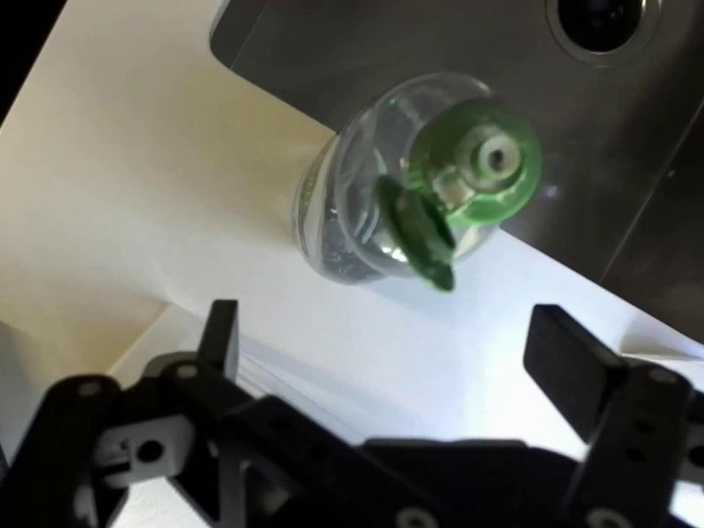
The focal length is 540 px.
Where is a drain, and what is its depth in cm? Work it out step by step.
Location: (603, 28)
Edges: (553, 33), (653, 33)
Size in pixels = 653 − 553 = 100 px
Real size ≈ 10.4 cm
Distance = focal length × real size / size in pixels = 540 × 10.4 / 100 = 56.2 cm
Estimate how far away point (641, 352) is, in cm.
37.1
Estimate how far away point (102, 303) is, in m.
0.34
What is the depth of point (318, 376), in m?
0.36
